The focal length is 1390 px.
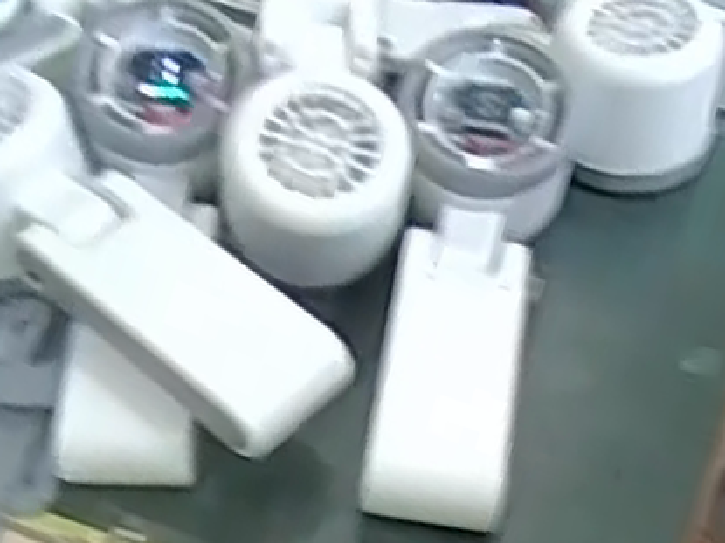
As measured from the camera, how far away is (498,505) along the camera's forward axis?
1.267ft

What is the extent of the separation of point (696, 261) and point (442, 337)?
0.105 meters

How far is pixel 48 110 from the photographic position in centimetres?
44.3

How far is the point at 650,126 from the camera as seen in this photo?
1.554ft

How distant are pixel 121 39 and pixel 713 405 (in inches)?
8.78

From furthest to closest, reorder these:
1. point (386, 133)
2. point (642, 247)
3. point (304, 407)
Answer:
point (642, 247) > point (386, 133) > point (304, 407)

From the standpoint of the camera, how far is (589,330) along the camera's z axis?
1.471ft

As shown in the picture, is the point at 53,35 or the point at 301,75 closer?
the point at 301,75

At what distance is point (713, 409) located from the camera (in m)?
0.429

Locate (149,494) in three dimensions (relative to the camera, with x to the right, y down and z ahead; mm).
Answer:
(-62, 65, 401)

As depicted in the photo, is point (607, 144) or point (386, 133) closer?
point (386, 133)

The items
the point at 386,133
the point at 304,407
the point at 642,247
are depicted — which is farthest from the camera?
the point at 642,247

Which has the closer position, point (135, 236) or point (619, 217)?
point (135, 236)

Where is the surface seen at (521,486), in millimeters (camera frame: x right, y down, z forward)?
(47, 63, 405)

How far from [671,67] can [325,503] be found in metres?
0.184

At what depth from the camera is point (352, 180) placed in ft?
1.393

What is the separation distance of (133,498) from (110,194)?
0.092 meters

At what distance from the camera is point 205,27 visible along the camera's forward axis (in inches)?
18.19

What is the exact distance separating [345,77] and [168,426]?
0.124 meters

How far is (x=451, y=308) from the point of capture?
0.431 m

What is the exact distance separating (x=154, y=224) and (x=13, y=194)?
4.6 cm

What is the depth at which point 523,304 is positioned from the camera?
434 mm

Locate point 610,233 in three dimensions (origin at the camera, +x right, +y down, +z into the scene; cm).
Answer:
(8.6, -1.3, 48.2)
